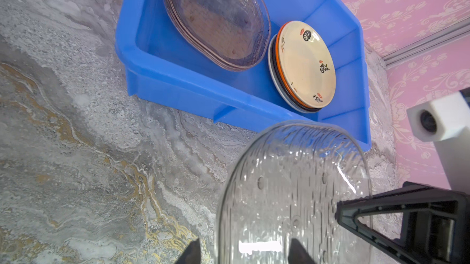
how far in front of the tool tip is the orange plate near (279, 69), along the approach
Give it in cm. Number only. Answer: 24.7
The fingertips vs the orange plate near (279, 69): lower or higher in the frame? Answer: Lower
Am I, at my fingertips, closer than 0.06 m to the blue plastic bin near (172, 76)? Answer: No
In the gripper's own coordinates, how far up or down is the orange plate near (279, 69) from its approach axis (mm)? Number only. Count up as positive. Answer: +64
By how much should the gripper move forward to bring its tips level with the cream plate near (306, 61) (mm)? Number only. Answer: 316
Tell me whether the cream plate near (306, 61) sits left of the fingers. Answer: No
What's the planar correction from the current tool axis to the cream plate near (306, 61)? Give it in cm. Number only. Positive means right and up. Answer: +11.8, +7.2
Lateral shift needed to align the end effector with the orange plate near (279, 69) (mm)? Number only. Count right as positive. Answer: +56
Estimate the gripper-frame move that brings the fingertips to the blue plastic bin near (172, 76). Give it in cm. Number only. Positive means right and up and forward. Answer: -5.6, +7.2, +8.1
